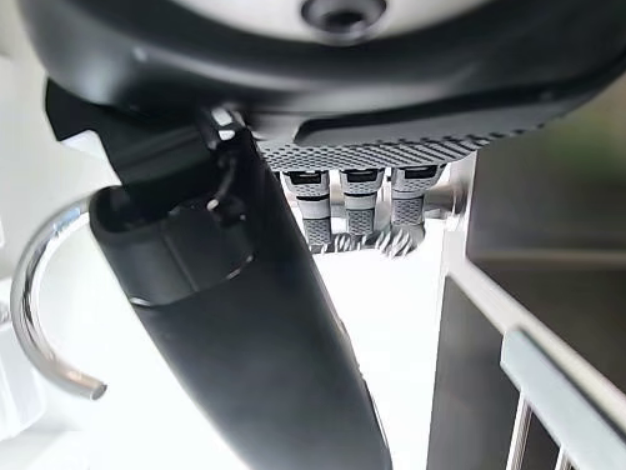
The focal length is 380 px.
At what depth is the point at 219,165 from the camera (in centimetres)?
5.5

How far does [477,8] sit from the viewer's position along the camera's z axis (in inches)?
1.82

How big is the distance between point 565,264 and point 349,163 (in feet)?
0.86

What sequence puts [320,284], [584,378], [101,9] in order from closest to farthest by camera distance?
1. [101,9]
2. [320,284]
3. [584,378]

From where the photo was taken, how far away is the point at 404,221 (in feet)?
0.60

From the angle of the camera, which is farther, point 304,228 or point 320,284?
point 304,228

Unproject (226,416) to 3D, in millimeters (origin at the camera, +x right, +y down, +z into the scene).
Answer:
(-15, 32, 64)

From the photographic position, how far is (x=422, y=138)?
0.218 feet

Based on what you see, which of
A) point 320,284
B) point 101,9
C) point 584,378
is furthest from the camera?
point 584,378

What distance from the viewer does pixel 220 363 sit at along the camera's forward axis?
0.198ft

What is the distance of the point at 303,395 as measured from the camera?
0.208 ft

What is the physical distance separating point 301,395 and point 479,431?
0.41m

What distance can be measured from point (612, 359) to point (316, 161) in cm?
16.5

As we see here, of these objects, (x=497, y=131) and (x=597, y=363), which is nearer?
(x=497, y=131)

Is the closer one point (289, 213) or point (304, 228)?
point (289, 213)

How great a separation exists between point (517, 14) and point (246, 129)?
3.8cm

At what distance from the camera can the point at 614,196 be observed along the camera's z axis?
0.28 metres

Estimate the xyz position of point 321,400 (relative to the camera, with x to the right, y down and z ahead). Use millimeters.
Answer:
(2, 29, 64)

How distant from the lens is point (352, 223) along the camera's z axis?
0.17m

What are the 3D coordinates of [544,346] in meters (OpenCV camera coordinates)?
(0.112, 0.054, 0.180)

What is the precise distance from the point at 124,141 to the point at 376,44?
0.117 ft

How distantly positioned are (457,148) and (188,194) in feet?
0.17

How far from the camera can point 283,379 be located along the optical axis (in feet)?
0.20
